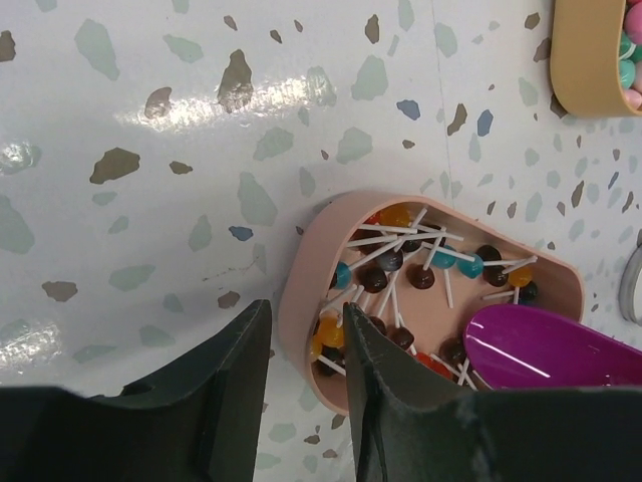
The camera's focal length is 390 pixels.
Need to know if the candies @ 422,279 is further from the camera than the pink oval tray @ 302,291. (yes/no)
Yes

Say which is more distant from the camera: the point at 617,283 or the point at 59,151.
The point at 617,283.

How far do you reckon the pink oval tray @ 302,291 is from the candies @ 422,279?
7.7 cm

